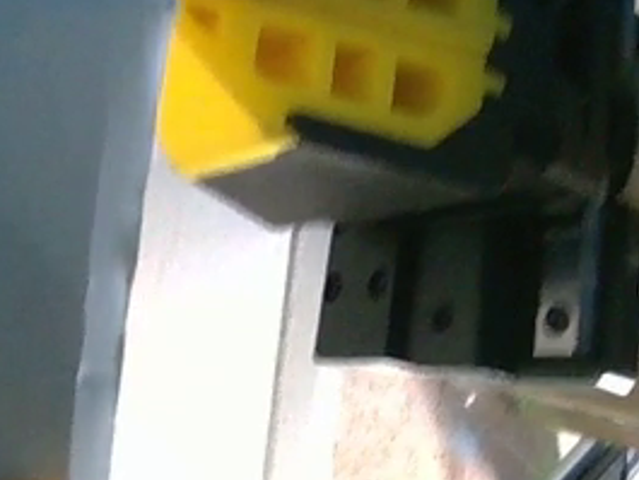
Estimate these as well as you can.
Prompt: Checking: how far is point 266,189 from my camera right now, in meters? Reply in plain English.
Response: The distance between the lens and point 266,189 is 0.173 m.

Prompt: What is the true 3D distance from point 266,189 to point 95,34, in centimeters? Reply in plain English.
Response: The straight-line distance between point 266,189 and point 95,34 is 8.6 cm.

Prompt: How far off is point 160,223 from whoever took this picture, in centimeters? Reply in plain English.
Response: Along the camera's viewing axis, point 160,223 is 28.3 cm out.

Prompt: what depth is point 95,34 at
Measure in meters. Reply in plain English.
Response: In this image, the depth of point 95,34 is roughly 0.088 m.

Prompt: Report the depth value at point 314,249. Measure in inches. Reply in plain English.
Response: The camera sees point 314,249 at a depth of 13.7 in.

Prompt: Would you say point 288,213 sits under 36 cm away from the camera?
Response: yes

